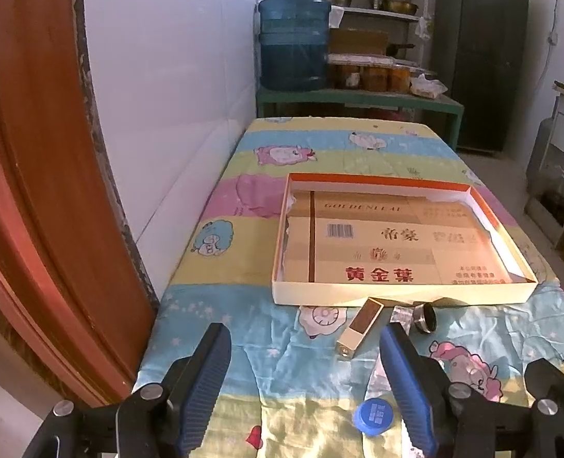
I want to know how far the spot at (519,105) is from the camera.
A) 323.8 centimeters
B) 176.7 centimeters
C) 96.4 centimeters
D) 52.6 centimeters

B)

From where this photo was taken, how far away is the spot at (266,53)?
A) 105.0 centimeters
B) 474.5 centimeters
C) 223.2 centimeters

A)

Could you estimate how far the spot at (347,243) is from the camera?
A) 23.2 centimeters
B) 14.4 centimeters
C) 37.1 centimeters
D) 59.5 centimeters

C)

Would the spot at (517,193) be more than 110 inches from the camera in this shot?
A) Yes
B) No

B)

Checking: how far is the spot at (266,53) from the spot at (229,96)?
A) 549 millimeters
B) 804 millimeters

A)

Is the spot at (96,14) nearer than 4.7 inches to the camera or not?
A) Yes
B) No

B)

